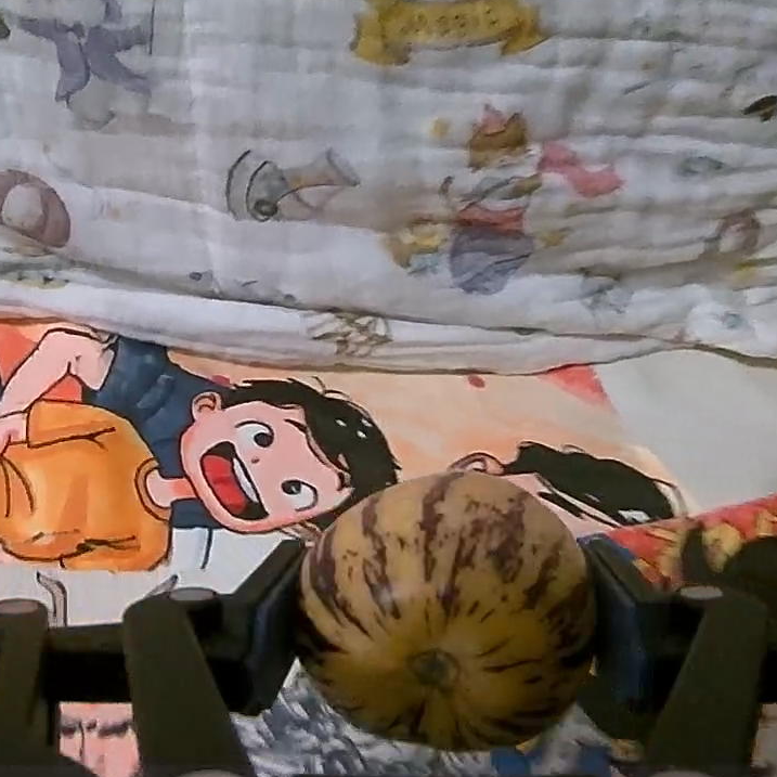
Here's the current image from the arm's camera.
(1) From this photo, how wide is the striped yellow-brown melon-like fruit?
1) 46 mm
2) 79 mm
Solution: 1) 46 mm
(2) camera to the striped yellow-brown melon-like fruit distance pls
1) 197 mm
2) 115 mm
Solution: 2) 115 mm
